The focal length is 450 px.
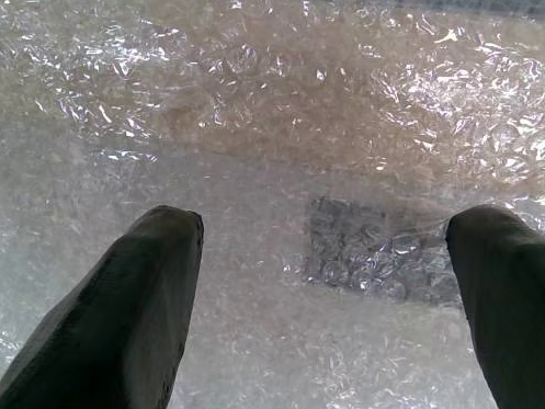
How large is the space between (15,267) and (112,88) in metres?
0.11

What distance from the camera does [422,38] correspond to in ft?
0.41

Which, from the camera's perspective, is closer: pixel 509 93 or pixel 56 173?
pixel 509 93

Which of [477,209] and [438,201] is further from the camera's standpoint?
[438,201]

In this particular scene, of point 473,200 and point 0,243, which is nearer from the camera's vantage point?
point 473,200

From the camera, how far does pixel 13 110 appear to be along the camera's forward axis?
0.17 meters

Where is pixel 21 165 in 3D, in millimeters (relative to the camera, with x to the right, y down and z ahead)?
(-101, -16, 184)

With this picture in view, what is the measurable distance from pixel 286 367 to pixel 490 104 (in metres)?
0.14

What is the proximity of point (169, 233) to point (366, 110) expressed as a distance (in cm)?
8.1

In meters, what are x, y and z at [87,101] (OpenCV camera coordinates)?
(-0.065, -0.036, 0.158)

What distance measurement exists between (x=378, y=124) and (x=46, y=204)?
139 mm

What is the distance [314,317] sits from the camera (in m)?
0.18

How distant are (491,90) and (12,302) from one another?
8.97 inches

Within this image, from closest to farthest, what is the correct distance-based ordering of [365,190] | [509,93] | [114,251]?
1. [114,251]
2. [509,93]
3. [365,190]

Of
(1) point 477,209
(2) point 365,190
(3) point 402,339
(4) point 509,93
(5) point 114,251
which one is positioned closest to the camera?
(5) point 114,251

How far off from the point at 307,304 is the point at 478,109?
9.8cm

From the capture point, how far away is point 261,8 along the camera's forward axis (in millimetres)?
134

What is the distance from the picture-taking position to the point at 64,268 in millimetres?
204

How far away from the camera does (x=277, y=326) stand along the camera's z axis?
0.628 ft

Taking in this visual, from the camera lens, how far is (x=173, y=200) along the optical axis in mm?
170

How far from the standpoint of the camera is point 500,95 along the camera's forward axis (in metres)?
0.12

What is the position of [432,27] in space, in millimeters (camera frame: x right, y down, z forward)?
(45, -50, 125)

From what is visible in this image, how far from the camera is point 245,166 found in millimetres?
155
